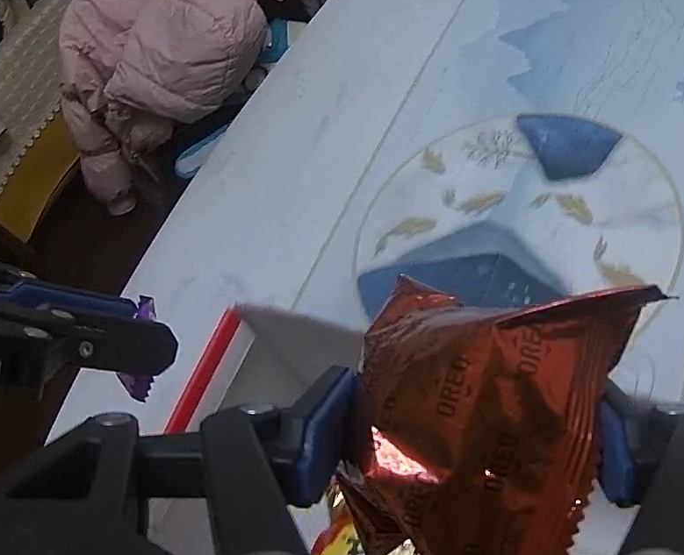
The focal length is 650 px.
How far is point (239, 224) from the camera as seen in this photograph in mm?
588

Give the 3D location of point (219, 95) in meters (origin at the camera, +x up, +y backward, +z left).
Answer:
(0.319, -1.126, 0.226)

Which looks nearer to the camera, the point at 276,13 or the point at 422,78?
the point at 422,78

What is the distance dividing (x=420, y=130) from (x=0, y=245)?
5.813ft

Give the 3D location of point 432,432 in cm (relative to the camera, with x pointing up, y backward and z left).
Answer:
(-2.8, -11.6, -1.6)

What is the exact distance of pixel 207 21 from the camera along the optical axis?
1051mm

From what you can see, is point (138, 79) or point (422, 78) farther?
point (138, 79)

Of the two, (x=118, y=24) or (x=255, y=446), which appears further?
(x=118, y=24)

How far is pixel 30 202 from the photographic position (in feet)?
6.127

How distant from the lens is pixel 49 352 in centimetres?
18.4

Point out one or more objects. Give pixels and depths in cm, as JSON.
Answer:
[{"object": "candy", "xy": [137, 385], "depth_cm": 23.1}, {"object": "pink jacket", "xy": [172, 25], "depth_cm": 107.7}, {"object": "crumpled red-brown Oreo packet", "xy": [488, 420], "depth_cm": 11.3}]

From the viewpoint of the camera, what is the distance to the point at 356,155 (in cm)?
57.8

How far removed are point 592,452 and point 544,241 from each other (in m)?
0.363

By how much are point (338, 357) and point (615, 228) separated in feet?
0.719

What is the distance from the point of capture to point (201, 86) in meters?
1.099

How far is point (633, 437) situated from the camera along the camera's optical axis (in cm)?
9.4

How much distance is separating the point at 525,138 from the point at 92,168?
3.406ft

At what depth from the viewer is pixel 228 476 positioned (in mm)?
82
